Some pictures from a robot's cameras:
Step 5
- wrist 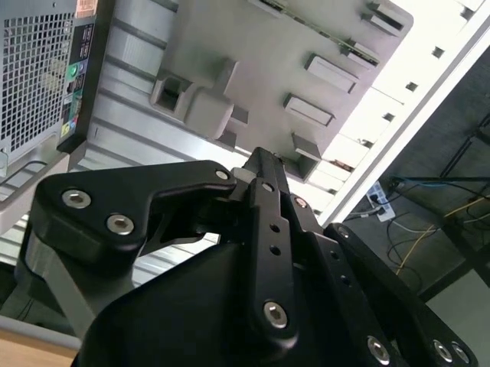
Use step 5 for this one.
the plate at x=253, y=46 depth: 31.6 cm
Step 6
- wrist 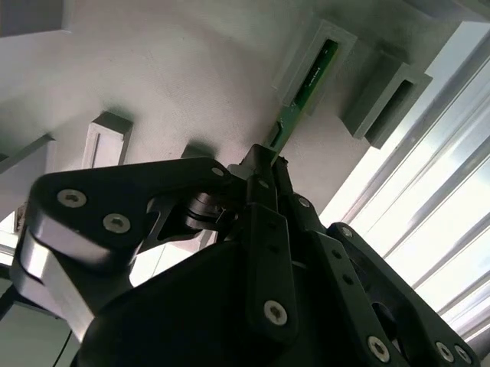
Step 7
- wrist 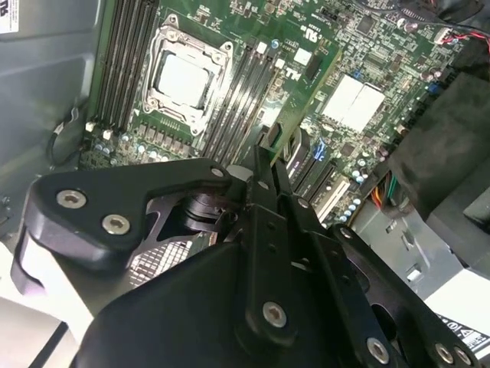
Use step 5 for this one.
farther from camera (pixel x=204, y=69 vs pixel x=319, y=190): Pixel x=319, y=190
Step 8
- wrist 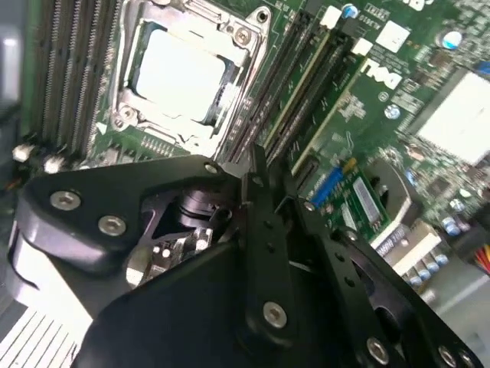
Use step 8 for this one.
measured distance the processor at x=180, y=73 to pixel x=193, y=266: 12.7 cm
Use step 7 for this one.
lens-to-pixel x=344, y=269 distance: 8.9 cm
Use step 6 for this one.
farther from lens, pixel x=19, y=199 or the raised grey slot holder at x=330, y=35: Pixel x=19, y=199
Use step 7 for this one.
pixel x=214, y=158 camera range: 34.1 cm
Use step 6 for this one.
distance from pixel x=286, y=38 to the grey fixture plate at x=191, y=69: 4.6 cm
